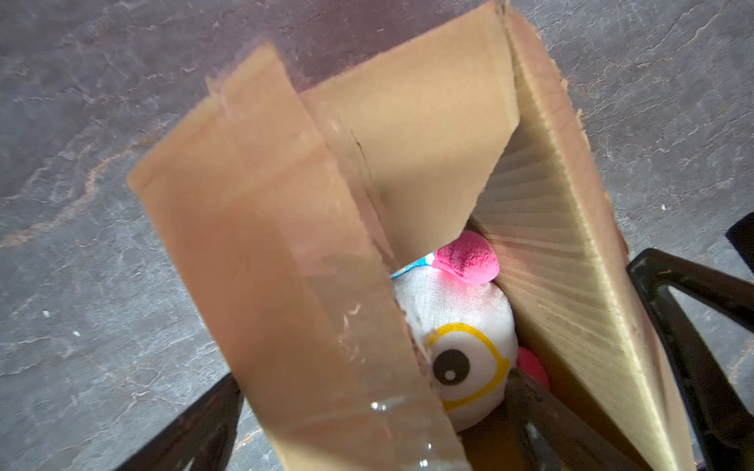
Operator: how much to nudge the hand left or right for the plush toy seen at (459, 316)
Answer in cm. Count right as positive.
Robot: 5.2
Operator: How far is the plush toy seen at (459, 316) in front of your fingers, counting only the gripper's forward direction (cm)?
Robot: 5.7
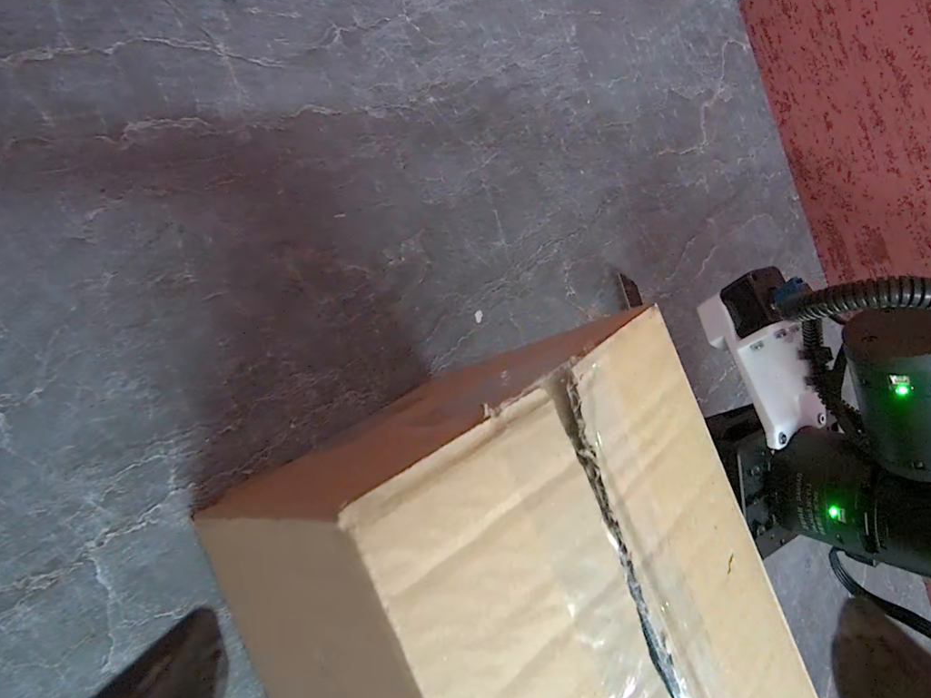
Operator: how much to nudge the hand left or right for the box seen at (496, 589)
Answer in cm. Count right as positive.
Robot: -0.7
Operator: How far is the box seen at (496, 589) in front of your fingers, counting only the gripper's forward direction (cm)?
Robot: 4.5
